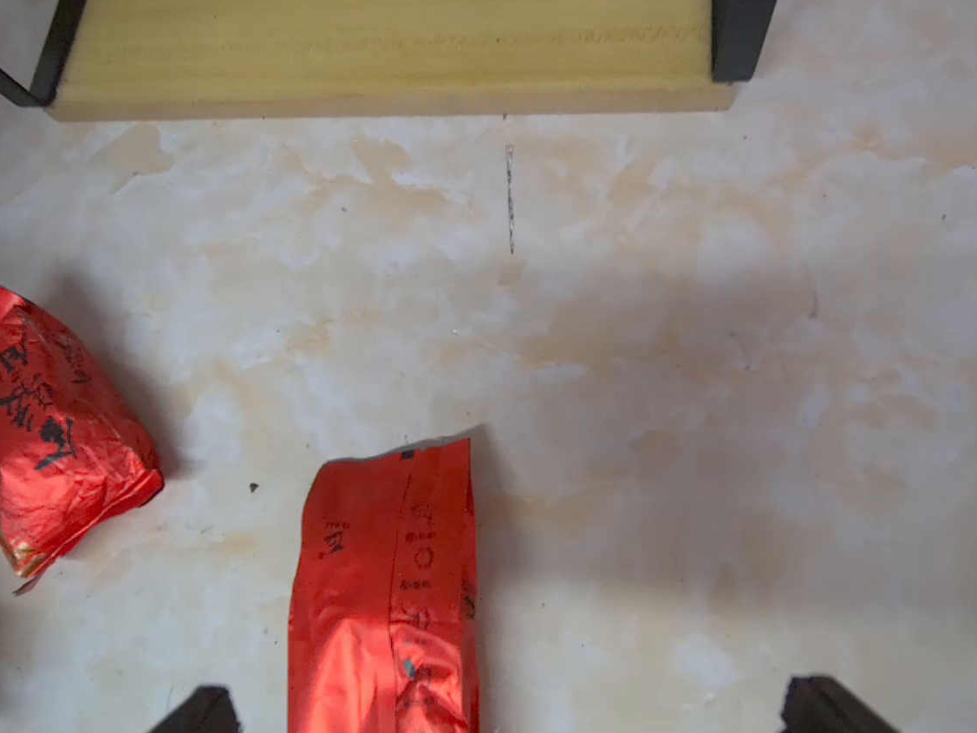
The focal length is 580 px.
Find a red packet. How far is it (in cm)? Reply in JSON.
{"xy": [384, 674], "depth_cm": 16.6}
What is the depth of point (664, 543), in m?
0.183
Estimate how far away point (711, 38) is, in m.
0.214
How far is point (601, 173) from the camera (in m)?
0.219
